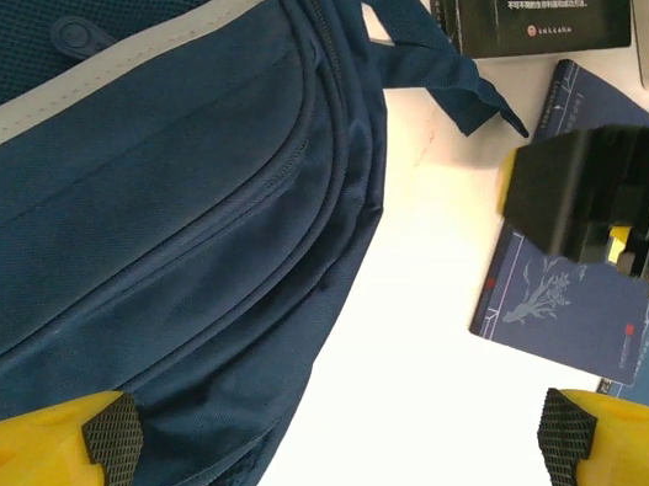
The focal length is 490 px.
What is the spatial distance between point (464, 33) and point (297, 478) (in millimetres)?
263

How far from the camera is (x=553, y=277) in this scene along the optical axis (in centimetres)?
30.8

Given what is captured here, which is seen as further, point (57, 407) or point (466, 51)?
point (466, 51)

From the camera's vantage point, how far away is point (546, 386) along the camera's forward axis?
1.098ft

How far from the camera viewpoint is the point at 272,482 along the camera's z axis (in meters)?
0.26

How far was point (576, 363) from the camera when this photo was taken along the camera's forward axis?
0.33 meters

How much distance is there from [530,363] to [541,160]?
0.16 m

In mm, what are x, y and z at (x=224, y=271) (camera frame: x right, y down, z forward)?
(-39, 11, 189)

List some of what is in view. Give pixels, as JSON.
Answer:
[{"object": "bag", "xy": [122, 187]}]

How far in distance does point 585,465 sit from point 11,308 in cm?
16.2

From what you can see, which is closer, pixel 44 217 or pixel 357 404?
pixel 44 217

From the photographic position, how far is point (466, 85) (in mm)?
262

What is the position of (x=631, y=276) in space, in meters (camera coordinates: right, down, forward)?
(0.131, 0.014, 0.203)

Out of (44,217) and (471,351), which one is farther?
(471,351)

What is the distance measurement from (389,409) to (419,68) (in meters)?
0.20

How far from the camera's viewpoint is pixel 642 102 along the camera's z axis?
34.2 cm

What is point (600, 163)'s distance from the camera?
208mm

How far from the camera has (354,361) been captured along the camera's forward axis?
0.898 feet
